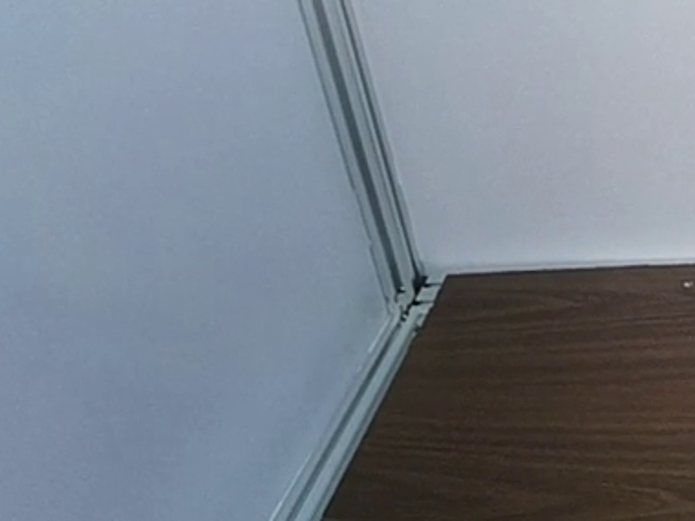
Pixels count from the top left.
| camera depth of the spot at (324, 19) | 474 mm |
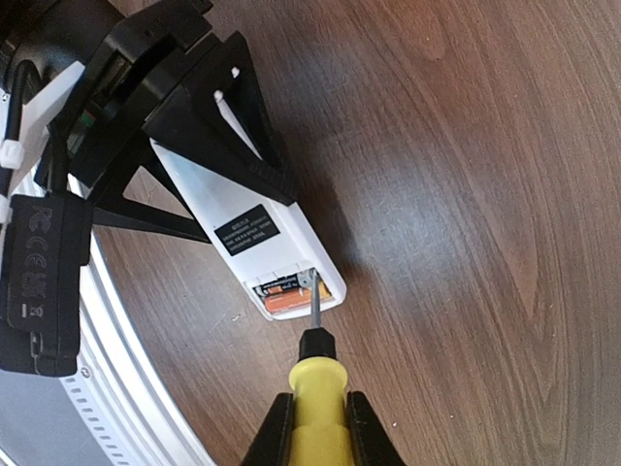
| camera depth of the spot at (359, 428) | 67 mm |
